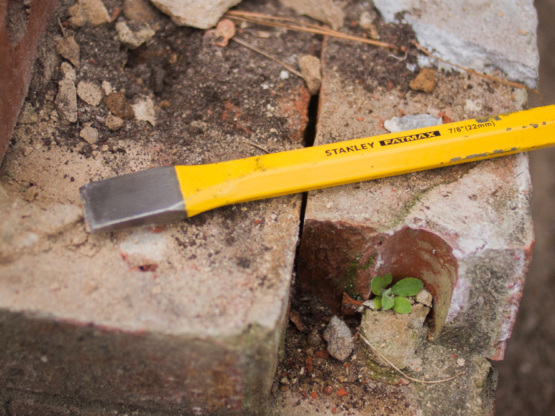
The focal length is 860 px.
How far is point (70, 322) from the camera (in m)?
0.28
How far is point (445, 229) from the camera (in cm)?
32.0
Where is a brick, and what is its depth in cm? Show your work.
Position in the image: (170, 271)
Edges: (136, 403), (187, 30)
Apparent size = √((187 - 136)² + (403 - 30)²) = 376 px
Physical size ≈ 13.4 cm
Depth = focal length · physical size / apparent size = 860 · 13.4 / 376 = 30.6 cm
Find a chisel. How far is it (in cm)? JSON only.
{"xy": [317, 166], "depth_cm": 31.7}
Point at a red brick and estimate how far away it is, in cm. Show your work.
Position in the image: (420, 209)
Edges: (327, 44), (502, 355)
Apparent size = √((502 - 327)² + (355 - 44)²) = 357 px
Physical size ≈ 13.7 cm
Depth = focal length · physical size / apparent size = 860 · 13.7 / 357 = 33.0 cm
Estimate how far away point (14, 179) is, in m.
0.31
